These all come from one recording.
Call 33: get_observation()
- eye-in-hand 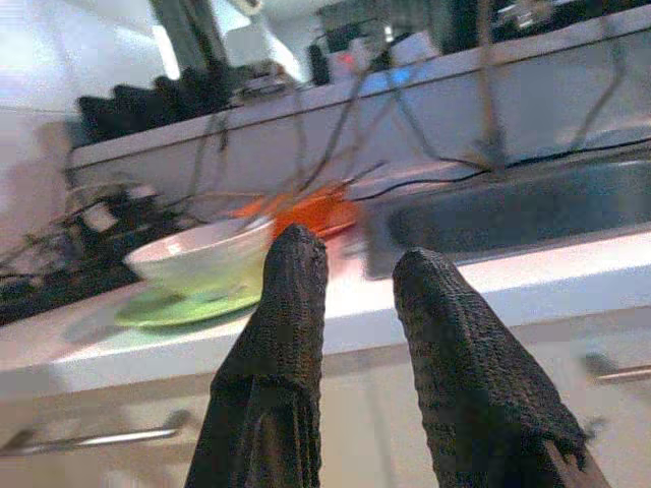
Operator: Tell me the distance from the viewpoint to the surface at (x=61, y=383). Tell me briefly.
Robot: About 14.8 in.
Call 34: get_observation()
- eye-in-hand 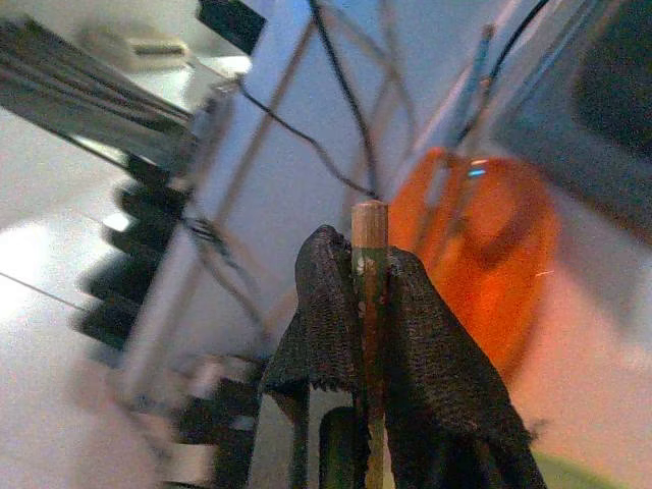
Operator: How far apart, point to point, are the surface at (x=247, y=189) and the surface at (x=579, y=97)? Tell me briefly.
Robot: roughly 13.1 in
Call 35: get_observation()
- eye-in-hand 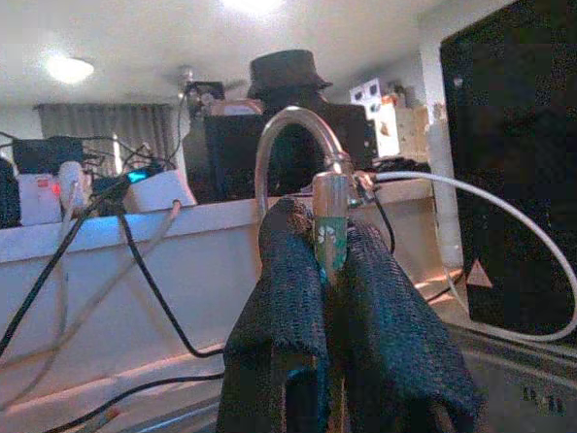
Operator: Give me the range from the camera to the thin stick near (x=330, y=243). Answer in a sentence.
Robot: Its depth is about 3.1 in.
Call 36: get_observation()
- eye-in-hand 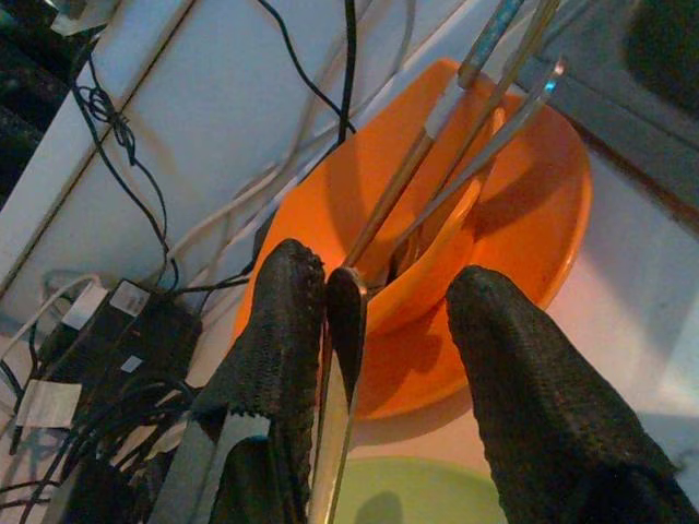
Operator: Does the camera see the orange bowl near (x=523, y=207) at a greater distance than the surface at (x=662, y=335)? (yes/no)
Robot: yes
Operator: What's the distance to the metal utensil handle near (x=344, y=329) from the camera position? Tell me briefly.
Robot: Depth: 3.6 in.
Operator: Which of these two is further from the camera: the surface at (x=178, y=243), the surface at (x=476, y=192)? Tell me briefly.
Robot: The surface at (x=178, y=243), I'd say.
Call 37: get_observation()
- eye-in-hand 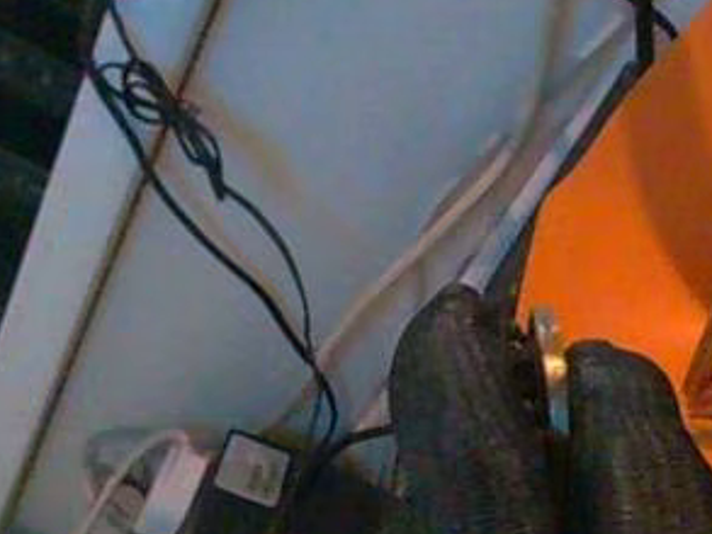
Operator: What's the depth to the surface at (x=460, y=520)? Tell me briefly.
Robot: 2.6 in from the camera.
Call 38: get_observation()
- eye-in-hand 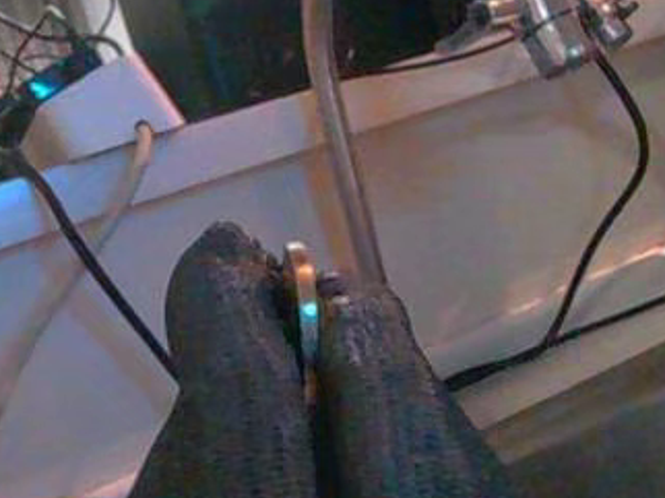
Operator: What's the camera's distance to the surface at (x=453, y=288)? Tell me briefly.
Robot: About 23.4 in from the camera.
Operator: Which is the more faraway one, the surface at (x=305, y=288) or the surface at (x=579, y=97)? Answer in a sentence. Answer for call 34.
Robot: The surface at (x=579, y=97) sits farther back.
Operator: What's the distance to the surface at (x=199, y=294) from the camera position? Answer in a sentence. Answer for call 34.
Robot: It's roughly 21.8 in from the lens.
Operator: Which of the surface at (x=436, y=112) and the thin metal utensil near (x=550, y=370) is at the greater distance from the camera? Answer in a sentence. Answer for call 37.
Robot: The surface at (x=436, y=112) is the more distant one.
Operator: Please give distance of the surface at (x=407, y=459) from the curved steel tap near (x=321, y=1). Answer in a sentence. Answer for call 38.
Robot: It comes to 16.0 in.
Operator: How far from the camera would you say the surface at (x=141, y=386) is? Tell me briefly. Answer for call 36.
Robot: 13.5 in or so.
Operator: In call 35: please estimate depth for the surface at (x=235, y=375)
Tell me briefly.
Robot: 2.4 in from the camera.
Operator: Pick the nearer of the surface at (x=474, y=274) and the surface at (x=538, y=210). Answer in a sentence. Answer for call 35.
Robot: The surface at (x=538, y=210) is the nearer one.
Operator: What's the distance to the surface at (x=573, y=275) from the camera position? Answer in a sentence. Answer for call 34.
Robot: That's 8.1 in.
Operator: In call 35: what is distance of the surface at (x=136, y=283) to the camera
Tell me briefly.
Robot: About 18.5 in.
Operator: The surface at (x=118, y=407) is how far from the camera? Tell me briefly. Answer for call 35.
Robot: About 18.2 in.
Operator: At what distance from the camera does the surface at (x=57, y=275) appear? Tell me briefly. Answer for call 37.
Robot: Approximately 19.8 in.
